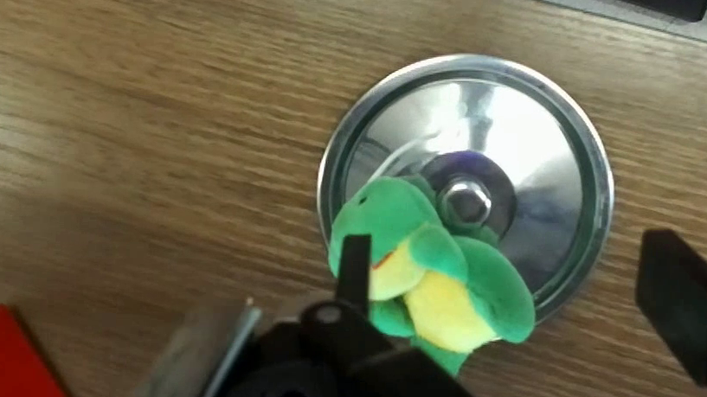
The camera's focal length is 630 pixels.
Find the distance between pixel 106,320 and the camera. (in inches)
10.1 in

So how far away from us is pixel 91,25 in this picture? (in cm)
24.4 cm

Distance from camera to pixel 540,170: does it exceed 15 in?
Nope

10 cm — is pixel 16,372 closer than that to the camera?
Nope

